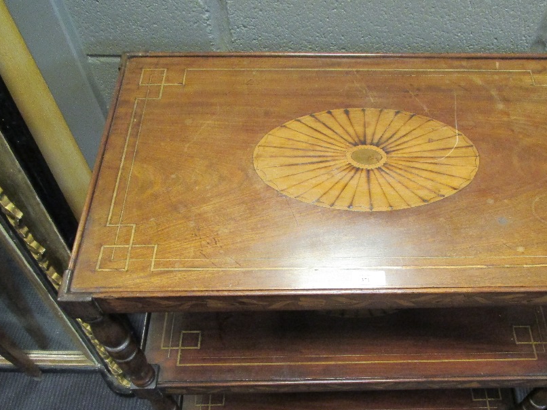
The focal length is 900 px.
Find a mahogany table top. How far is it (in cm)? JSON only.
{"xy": [359, 184], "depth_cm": 114.0}
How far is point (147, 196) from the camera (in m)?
1.113
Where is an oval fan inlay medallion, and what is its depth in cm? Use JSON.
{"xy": [366, 159], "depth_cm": 117.0}
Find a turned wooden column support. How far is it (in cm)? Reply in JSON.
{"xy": [138, 371], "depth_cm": 116.8}
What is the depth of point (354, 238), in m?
1.088
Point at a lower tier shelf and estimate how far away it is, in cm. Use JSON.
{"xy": [356, 350], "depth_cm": 123.9}
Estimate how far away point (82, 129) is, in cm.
143.3
